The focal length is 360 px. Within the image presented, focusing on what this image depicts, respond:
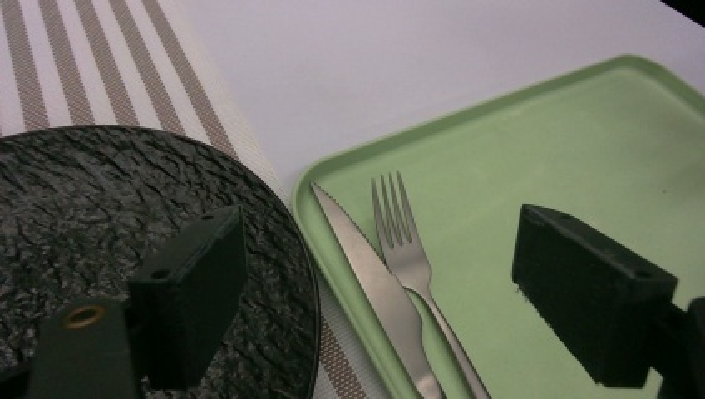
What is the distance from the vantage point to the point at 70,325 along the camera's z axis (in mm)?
55

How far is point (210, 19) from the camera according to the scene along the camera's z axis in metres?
0.289

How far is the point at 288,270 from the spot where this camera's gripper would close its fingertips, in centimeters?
7.1

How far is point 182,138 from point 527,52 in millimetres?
315

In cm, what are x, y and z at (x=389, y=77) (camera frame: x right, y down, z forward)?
(3.1, -9.6, 28.4)

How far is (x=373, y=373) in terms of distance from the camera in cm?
16.5

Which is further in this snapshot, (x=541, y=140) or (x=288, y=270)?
(x=541, y=140)

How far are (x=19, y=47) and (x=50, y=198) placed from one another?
0.475 feet

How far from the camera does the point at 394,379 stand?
6.32 inches

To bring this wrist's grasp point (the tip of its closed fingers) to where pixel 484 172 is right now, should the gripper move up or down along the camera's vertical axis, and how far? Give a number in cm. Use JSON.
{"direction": "up", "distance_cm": 2.5}

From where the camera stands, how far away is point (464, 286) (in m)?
0.193

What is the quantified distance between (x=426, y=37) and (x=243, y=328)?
11.32 inches

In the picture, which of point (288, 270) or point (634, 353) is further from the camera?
point (288, 270)

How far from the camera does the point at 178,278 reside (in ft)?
0.200

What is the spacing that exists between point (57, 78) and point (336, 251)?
8.45 inches

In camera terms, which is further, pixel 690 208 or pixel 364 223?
pixel 690 208

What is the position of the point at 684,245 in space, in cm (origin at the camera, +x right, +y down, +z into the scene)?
(21.9, 3.1, 23.5)

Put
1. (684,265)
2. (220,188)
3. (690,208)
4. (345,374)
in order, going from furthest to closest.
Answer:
(690,208) → (684,265) → (220,188) → (345,374)

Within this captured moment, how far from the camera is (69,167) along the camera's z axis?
0.179m

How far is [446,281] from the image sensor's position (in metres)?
0.193

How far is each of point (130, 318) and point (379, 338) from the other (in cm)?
12.8

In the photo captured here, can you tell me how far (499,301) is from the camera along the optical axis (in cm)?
19.1

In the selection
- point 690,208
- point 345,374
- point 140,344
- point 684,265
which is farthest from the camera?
point 690,208

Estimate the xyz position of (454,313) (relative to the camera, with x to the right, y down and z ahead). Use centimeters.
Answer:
(5.3, 5.9, 18.4)

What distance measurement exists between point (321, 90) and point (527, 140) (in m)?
0.157

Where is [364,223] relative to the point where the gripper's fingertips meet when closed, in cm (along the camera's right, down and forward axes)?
(-0.3, 0.7, 9.2)

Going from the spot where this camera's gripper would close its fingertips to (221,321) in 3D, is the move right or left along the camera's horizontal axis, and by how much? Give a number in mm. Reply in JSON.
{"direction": "left", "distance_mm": 39}
